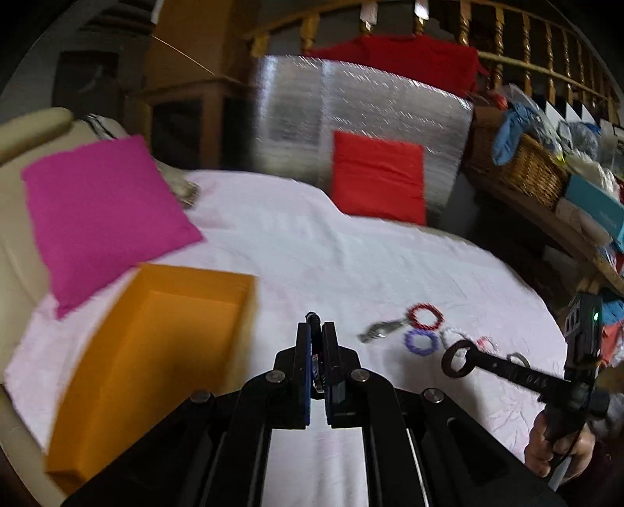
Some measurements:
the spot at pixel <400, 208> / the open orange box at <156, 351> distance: 87.8 centimetres
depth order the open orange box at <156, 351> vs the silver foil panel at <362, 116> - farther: the silver foil panel
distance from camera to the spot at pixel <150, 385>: 21.9 centimetres
